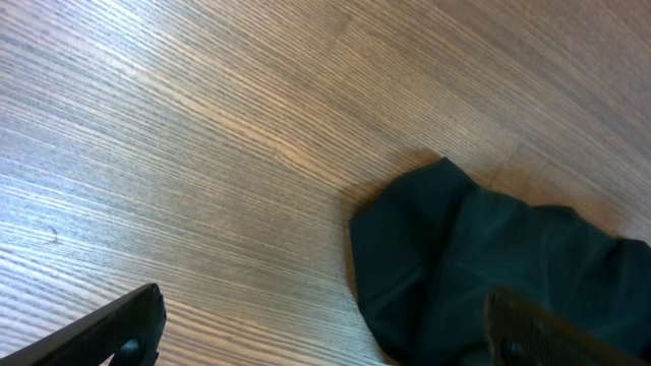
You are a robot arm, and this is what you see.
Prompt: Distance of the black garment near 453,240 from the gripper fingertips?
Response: Around 184 mm.

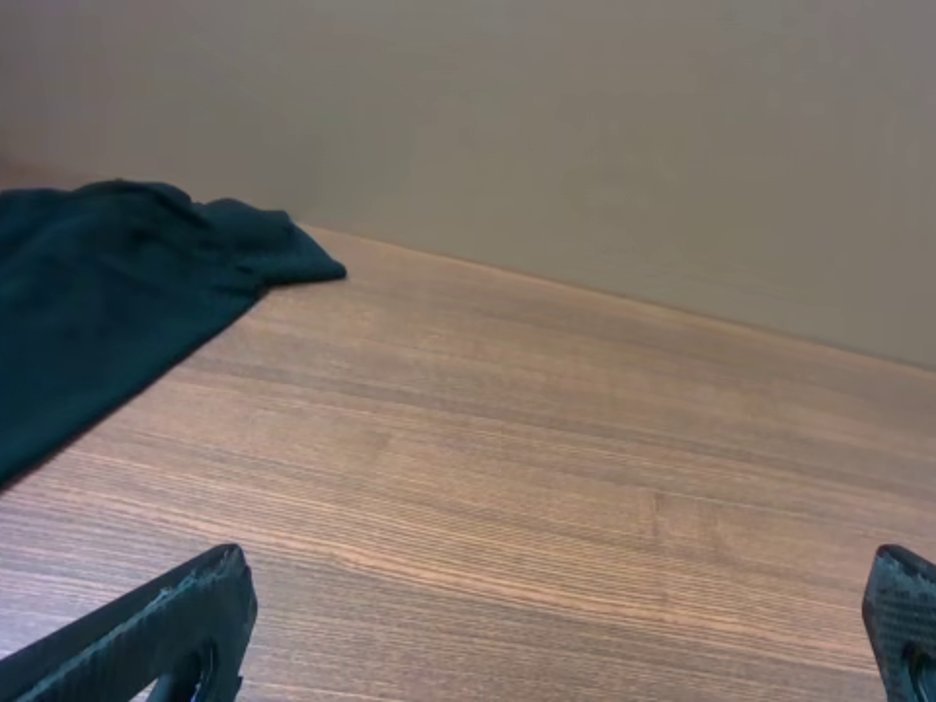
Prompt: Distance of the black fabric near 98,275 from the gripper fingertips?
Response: Around 438 mm.

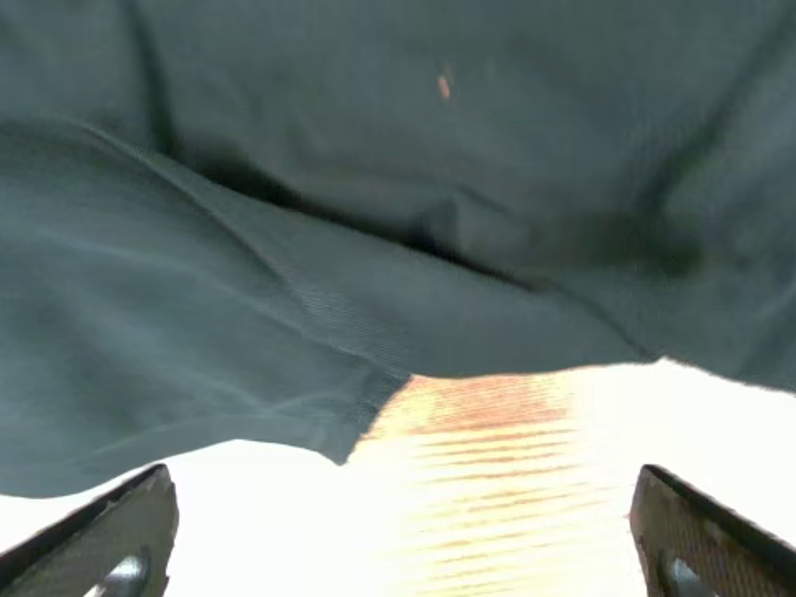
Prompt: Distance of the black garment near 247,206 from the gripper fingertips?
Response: Around 133 mm.

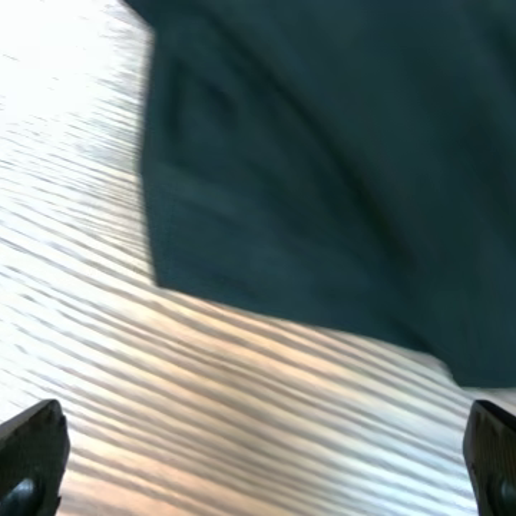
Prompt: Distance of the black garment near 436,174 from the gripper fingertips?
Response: Around 134 mm.

